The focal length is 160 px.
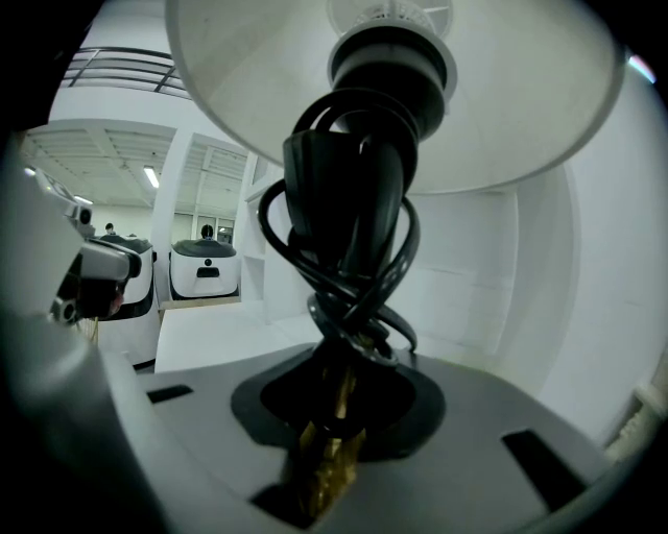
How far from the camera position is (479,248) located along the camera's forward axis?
324 mm

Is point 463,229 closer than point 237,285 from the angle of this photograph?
Yes

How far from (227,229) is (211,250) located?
5.465m

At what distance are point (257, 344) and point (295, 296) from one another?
246 mm

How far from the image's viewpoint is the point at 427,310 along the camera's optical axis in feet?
1.327

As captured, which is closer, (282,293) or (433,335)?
(433,335)

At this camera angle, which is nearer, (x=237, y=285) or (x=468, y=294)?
(x=468, y=294)

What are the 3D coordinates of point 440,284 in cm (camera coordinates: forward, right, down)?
(38.6, 28.6, 5.5)

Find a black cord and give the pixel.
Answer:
(365, 305)

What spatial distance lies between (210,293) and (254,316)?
0.705 metres

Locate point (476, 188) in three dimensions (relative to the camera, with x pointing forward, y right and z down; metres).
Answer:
(0.303, 0.359, -0.196)

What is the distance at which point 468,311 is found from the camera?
1.100 ft

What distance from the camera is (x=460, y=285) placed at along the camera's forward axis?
35.3 centimetres

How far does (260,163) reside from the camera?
603 millimetres

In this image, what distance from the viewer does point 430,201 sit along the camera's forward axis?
1.318ft

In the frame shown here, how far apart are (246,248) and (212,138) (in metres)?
1.931

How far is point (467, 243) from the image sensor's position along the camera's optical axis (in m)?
0.344

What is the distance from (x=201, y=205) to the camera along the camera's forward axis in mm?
4245
